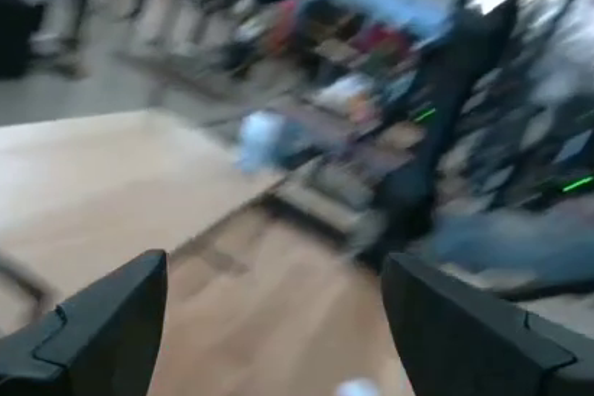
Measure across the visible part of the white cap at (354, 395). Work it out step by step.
Physical size: about 4.2 cm
Endpoints: (336, 395), (379, 395)
Apparent size = 379 - 336 = 43 px
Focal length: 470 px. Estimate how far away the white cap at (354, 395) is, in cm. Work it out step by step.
Distance = focal length * physical size / apparent size = 470 * 4.2 / 43 = 45.9 cm
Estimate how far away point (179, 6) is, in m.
3.621
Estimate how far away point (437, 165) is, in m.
0.692
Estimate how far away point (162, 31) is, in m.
3.710
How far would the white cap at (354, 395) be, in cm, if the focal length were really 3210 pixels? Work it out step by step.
Distance = focal length * physical size / apparent size = 3210 * 4.2 / 43 = 313.5 cm
